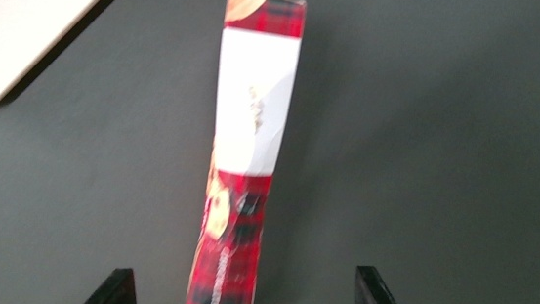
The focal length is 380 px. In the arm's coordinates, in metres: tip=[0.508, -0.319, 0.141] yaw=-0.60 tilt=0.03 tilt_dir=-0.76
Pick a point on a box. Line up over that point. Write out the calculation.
Box: pixel (241, 200)
Going straight down, the gripper lands at: (244, 236)
Offset right in the image ≈ -0.001 m
Offset up in the image ≈ 0.020 m
Image right, in the arm's axes = (cos(yaw), sin(yaw)) = (cos(-0.60), sin(-0.60)) = (0.825, -0.565)
Image up, in the arm's axes = (-sin(yaw), cos(yaw)) = (0.565, 0.825)
Move = offset right × image right + offset up × image up = -0.001 × (0.825, -0.565) + 0.020 × (0.565, 0.825) = (0.010, 0.017) m
Goal = tip + move = (0.508, -0.319) + (0.010, 0.017) = (0.518, -0.302) m
Distance to move = √(0.010² + 0.017²) = 0.01972 m
Already lined up (within 0.02 m)? 0.01972 < 0.02, so yes
